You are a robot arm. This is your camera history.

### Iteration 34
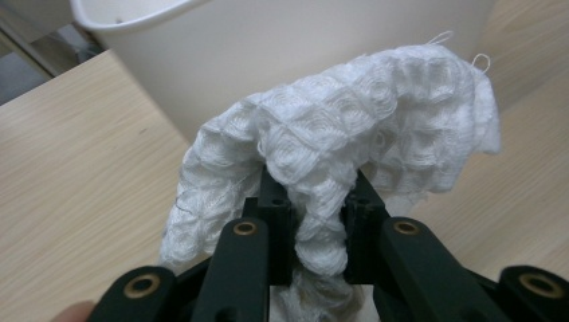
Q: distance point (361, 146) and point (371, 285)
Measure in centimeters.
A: 3.9cm

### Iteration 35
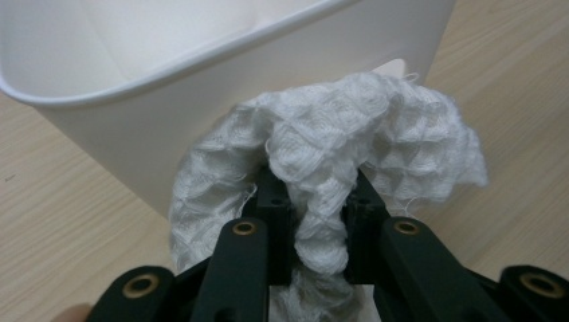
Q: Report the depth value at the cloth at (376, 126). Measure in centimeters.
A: 8.9cm
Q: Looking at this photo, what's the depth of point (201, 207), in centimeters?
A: 10.0cm
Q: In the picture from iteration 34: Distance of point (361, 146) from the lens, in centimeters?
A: 8.8cm
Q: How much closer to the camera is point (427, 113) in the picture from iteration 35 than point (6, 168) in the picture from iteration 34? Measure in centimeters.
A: 22.1cm

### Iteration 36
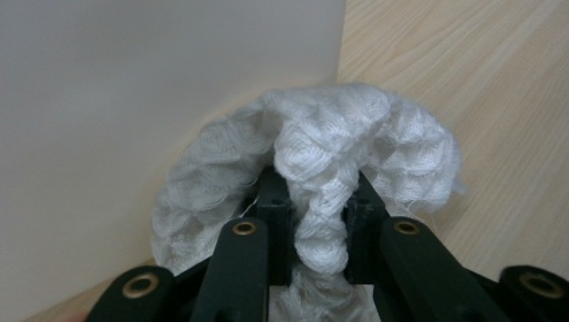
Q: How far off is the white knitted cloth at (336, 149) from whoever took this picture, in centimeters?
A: 8.1cm
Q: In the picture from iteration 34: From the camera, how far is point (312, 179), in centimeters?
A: 8.0cm

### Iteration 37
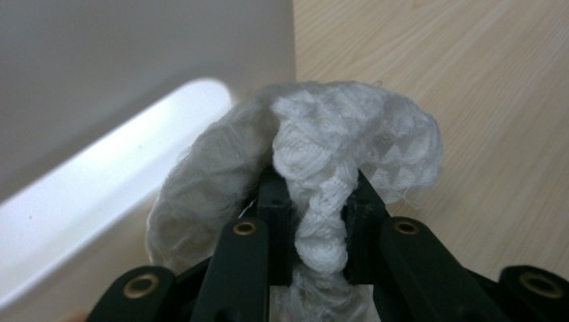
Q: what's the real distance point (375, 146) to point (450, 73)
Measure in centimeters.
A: 16.2cm
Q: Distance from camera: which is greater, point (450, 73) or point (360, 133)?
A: Point (450, 73)
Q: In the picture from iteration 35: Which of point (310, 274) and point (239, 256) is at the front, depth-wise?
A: Point (239, 256)
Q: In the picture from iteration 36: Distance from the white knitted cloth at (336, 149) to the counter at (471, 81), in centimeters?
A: 16.5cm
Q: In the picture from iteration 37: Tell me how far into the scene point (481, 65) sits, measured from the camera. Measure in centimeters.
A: 21.7cm
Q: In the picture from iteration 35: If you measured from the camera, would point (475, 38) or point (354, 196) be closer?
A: Point (354, 196)
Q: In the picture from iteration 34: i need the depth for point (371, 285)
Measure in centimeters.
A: 8.0cm
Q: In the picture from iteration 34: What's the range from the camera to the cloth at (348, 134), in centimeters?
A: 8.2cm
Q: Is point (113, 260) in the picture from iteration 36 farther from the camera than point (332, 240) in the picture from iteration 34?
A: Yes
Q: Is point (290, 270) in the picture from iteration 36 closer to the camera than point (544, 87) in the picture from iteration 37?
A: Yes
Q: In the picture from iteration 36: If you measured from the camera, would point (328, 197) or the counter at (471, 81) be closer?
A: Point (328, 197)
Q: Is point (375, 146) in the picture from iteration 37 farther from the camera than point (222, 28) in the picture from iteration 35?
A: No
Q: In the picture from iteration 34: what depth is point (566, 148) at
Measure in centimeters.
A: 20.0cm
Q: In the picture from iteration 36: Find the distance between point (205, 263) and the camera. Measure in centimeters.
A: 7.0cm
